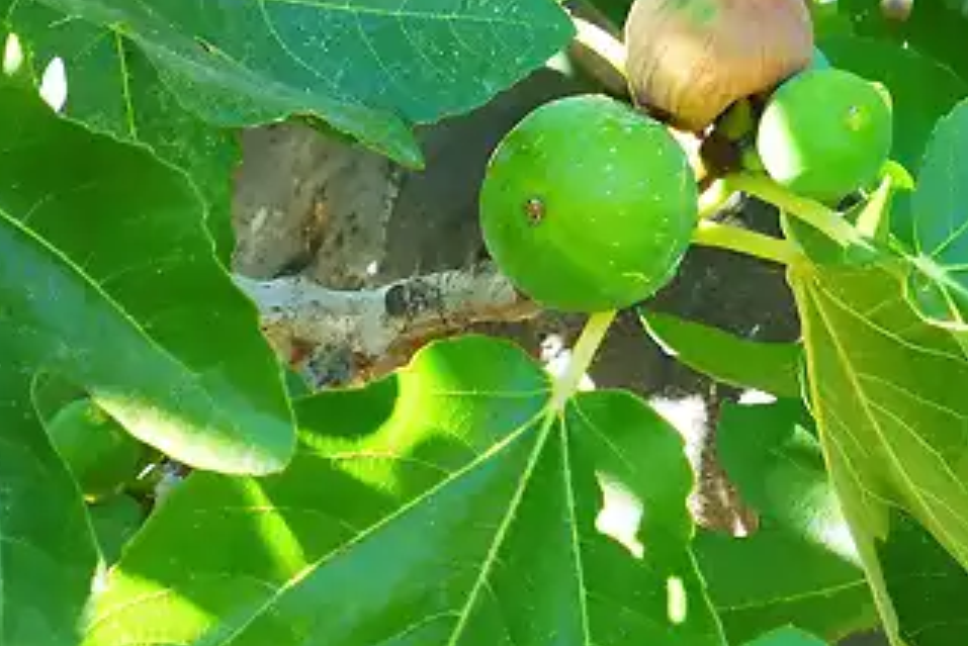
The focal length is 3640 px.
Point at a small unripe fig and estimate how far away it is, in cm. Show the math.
Position in the image: (587, 204)
Opposite edges: (496, 156), (681, 256)
Span in the image = √((681 - 496)² + (256 - 156)²) = 210 px
True span ≈ 2.9 cm
Distance from the camera = focal length · true span / span in the image = 3640 · 2.9 / 210 = 50.3 cm
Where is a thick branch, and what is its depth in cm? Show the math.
Position in the image: (380, 313)
Opposite edges: (259, 319), (529, 301)
Span in the image = √((529 - 259)² + (319 - 301)²) = 271 px
True span ≈ 4.5 cm
Distance from the camera = focal length · true span / span in the image = 3640 · 4.5 / 271 = 60.4 cm
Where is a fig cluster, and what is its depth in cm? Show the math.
Position in the image: (635, 159)
Opposite edges: (496, 262), (814, 43)
Span in the image = √((814 - 496)² + (262 - 43)²) = 386 px
True span ≈ 5.4 cm
Distance from the camera = focal length · true span / span in the image = 3640 · 5.4 / 386 = 50.9 cm
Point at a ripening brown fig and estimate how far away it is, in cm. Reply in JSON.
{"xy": [714, 37], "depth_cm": 52.6}
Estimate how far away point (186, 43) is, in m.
0.514
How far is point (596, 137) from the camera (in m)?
0.503
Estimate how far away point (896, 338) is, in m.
0.525
